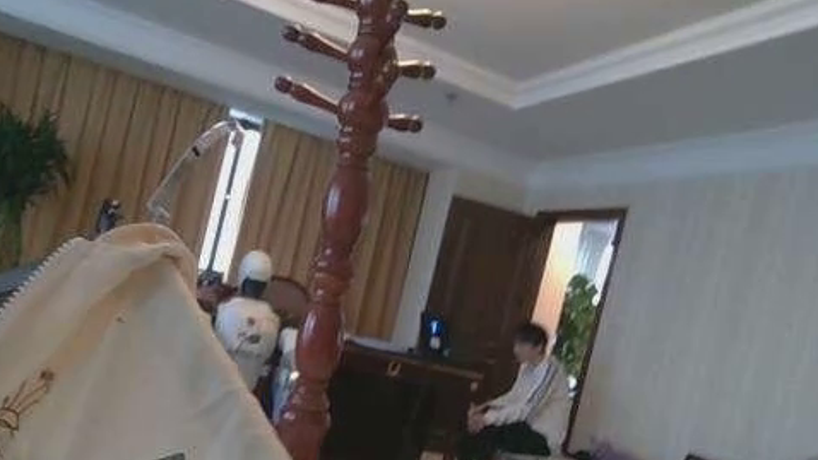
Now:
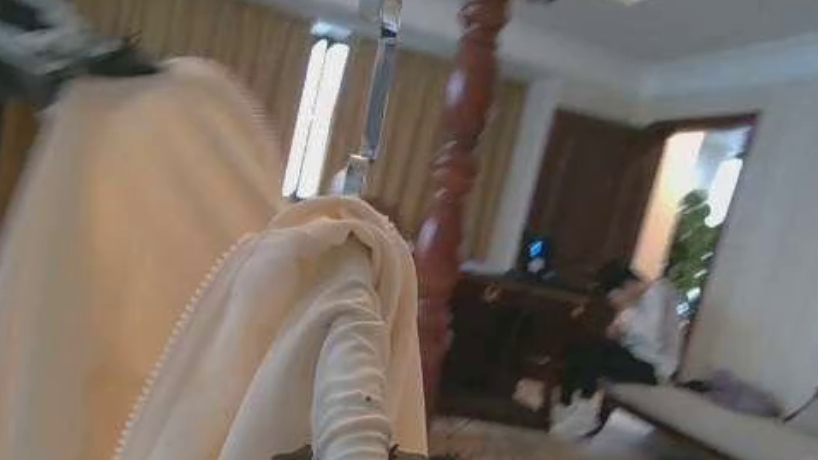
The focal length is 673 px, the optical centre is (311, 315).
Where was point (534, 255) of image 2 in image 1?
[434, 333]
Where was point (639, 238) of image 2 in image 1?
[532, 318]
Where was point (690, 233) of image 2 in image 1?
[575, 313]
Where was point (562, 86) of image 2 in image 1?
[458, 176]
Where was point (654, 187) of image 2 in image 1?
[544, 270]
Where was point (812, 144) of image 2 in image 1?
[670, 238]
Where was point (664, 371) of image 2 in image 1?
[555, 443]
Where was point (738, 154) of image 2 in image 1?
[612, 243]
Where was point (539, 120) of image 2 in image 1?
[439, 206]
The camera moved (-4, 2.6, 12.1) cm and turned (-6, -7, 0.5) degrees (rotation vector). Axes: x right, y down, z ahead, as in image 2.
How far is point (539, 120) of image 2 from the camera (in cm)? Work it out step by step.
Same point in image 1: (439, 206)
Lens distortion: small
Without the rotation = (439, 206) rotated by (6, 7, -0.5) degrees = (530, 126)
Shift in x = 530 - 539 = -9 px, too small to triangulate
Depth by eye ≈ 474.4 cm
